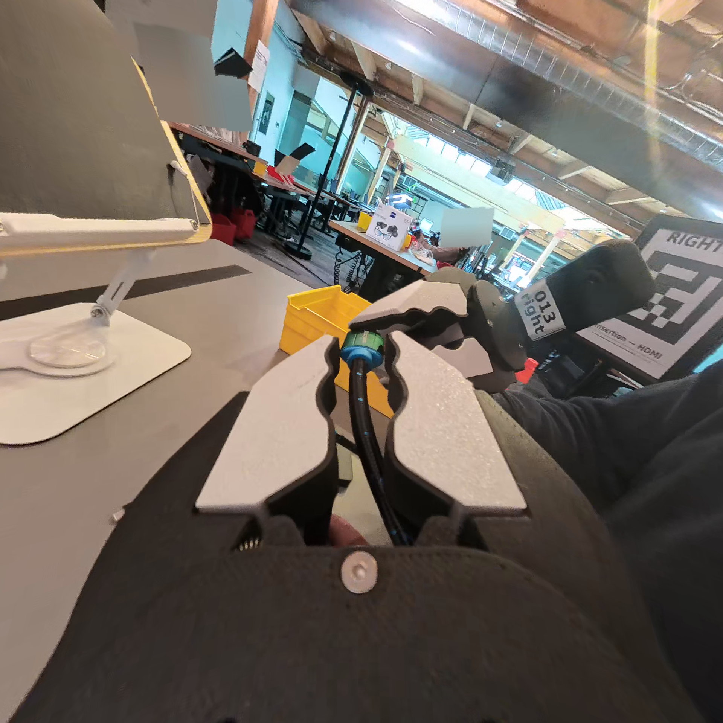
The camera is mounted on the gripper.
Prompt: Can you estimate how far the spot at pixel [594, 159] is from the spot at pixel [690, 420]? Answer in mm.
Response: Straight line: 4742 millimetres.

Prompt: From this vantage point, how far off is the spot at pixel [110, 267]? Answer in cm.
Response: The camera is 54.2 centimetres from the spot at pixel [110, 267].

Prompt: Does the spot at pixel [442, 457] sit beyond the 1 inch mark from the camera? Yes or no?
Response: yes

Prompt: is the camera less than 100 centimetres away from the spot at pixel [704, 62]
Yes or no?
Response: no

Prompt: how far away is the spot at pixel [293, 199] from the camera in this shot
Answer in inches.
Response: The depth is 152.4 inches.

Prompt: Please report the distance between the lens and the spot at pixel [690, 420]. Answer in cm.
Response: 34.2 centimetres, roughly.

